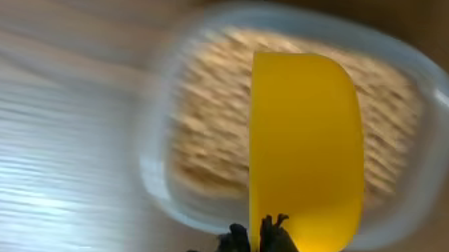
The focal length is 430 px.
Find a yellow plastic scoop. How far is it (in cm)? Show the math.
Location: (307, 152)
Edges: (249, 156), (363, 156)
Size in the image = 363 - 249 = 114 px
Real size: about 3.2 cm
Depth = focal length * real size / size in the image = 430 * 3.2 / 114 = 12.1 cm
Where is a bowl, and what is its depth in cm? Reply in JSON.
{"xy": [203, 212], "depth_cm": 22.8}
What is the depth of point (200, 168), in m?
0.23
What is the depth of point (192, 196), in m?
0.23
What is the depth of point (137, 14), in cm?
25.5
